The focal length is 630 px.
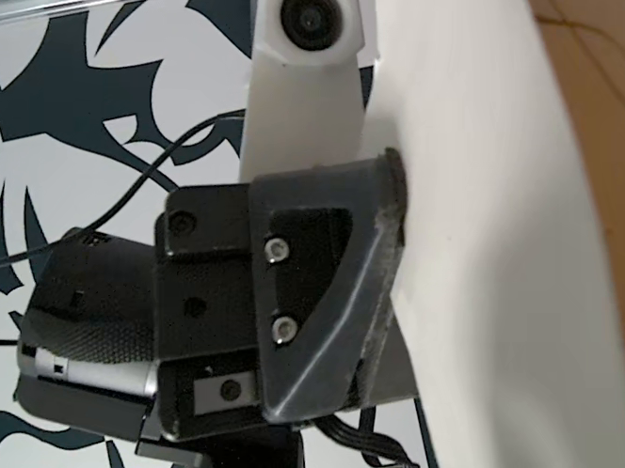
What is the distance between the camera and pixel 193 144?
786 mm

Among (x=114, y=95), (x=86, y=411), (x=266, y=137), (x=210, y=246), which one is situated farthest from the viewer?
(x=114, y=95)

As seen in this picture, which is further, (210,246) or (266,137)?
(266,137)

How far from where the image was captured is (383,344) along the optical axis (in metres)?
0.165

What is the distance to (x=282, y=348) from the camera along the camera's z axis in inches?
6.99

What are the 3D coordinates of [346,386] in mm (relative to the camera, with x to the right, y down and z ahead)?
(10, 36, 171)

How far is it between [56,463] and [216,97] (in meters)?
0.409

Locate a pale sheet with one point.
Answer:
[503, 276]

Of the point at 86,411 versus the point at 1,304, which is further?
the point at 1,304

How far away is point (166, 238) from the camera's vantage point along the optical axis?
0.202m

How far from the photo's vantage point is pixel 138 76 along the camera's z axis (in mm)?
797

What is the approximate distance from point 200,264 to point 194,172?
59.4cm

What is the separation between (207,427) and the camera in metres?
0.202

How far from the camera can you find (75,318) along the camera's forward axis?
0.264m

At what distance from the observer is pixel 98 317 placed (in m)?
0.264

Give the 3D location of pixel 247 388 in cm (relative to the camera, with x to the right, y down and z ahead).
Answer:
(-1.7, 4.2, 20.3)

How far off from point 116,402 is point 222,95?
0.552m

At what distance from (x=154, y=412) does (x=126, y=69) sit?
0.591 metres
